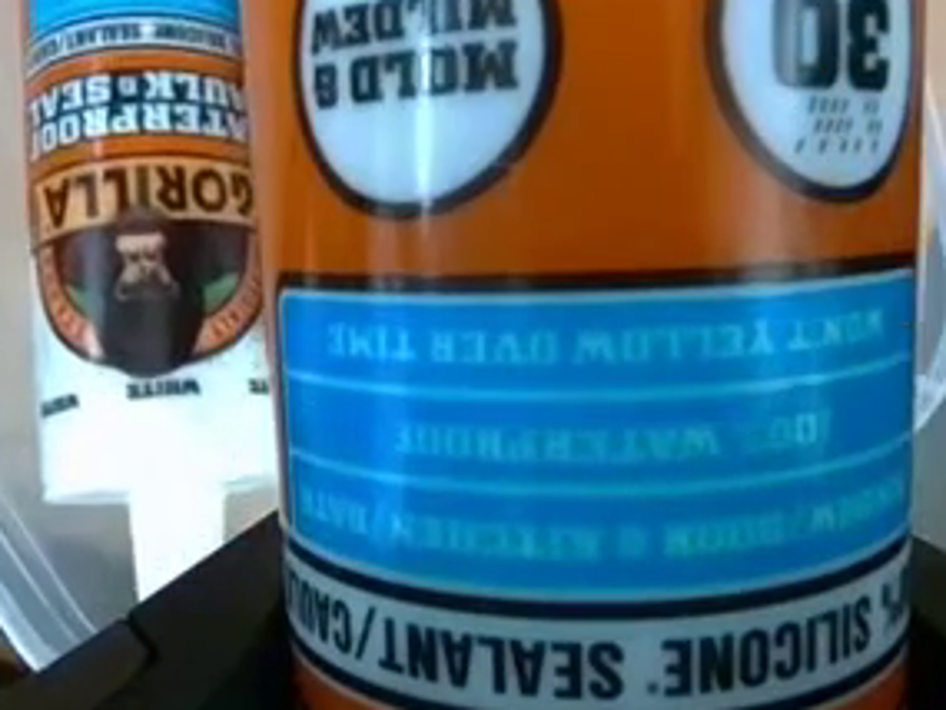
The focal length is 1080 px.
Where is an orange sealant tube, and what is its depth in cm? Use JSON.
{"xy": [589, 306], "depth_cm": 5.9}
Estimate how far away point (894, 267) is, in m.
0.065
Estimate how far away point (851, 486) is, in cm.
6.3
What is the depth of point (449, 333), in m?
0.061
